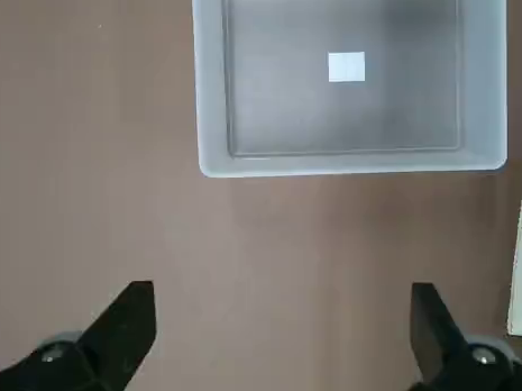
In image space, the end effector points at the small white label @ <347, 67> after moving up.
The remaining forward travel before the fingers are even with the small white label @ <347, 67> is forty-one centimetres.
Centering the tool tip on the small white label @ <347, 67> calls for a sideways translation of five centimetres to the right.
